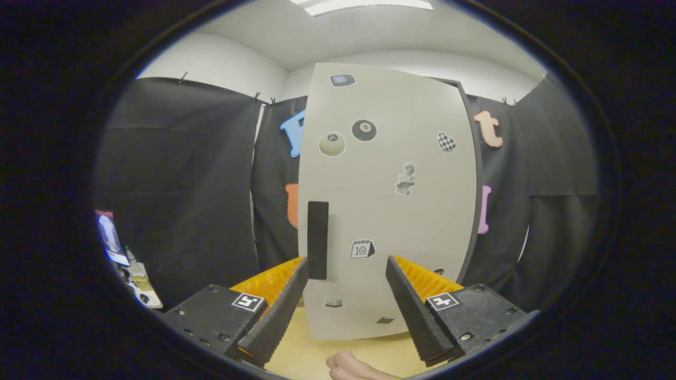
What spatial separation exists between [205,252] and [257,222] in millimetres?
429

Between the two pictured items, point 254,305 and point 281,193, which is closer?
point 254,305

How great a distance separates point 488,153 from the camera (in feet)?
2.11

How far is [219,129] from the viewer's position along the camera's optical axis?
765 mm

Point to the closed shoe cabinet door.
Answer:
[387,200]

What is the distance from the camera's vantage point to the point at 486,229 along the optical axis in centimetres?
66.2

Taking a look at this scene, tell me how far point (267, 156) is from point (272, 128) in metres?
0.24

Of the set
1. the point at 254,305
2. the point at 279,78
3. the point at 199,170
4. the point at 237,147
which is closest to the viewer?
the point at 254,305

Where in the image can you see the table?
(312,348)

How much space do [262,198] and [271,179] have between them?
15.1 cm

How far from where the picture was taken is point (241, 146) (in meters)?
0.93

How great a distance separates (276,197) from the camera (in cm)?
99.0

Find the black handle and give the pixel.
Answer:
[317, 239]

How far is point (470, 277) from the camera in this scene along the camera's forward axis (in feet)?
2.25

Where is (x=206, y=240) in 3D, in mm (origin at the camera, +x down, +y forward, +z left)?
(290, 730, 785)

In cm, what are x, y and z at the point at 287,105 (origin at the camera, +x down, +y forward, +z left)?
(-74.9, 102.6, 39.7)

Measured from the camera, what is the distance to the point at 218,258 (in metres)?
0.78

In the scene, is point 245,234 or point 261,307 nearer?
point 261,307

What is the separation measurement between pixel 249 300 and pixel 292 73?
8.641 feet

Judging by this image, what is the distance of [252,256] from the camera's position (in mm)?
988
